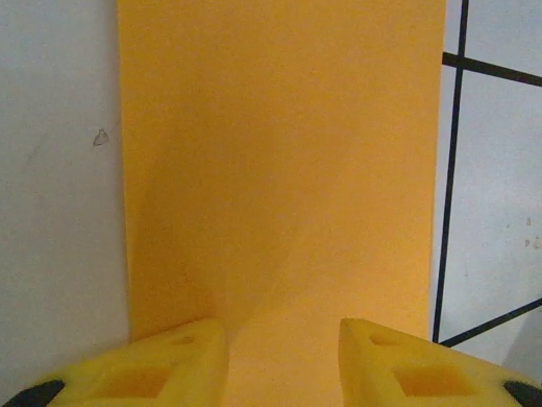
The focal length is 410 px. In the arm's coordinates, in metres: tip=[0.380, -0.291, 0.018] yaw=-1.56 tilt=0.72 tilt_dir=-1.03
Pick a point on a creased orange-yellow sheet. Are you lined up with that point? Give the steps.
Creased orange-yellow sheet: at (281, 60)
Spot straight below the gripper: (259, 324)
Error right in the image ≈ 0.006 m
Error up in the image ≈ 0.062 m
Image right, in the arm's axes = (cos(yaw), sin(yaw)) = (cos(-1.56), sin(-1.56)) = (0.011, -1.000)
Image up, in the arm's axes = (-sin(yaw), cos(yaw)) = (1.000, 0.011)
Move = error right * image right + error up * image up = 0.006 * (0.011, -1.000) + 0.062 * (1.000, 0.011) = (0.062, -0.005) m
New position = tip + move = (0.380, -0.291) + (0.062, -0.005) = (0.442, -0.296) m
Length of the move = sqrt(0.062^2 + (-0.005)^2) = 0.062 m
Lined up (within 0.02 m)? 0.062 >= 0.02, so no
